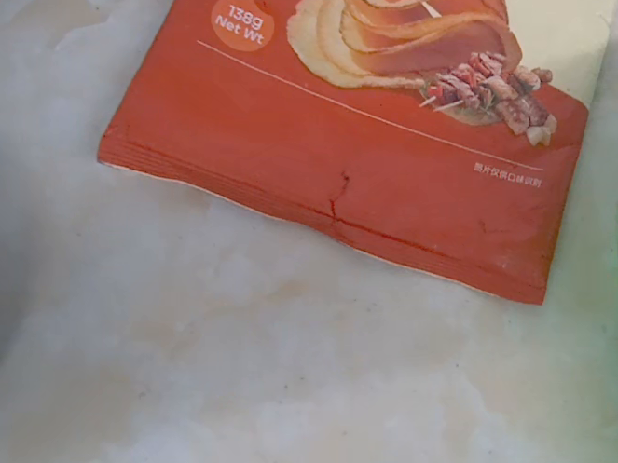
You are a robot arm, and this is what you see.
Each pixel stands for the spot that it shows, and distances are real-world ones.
What is the distance between point (x=188, y=39) and point (x=79, y=130), measured point to point? Answer: 6.2 centimetres.
Checking: how far is point (x=153, y=352) from point (x=104, y=437)? Answer: 3.4 centimetres.
Depth estimate for point (x=105, y=161), please. Answer: 29.7 centimetres.
How far does point (x=165, y=147) sit from point (x=105, y=161)? Answer: 2.5 centimetres.
What's the distance from my viewpoint to point (x=104, y=437)? Answer: 28.3 centimetres.
From where this photo was taken, how far away is point (x=188, y=39)? Answer: 30.1 centimetres.
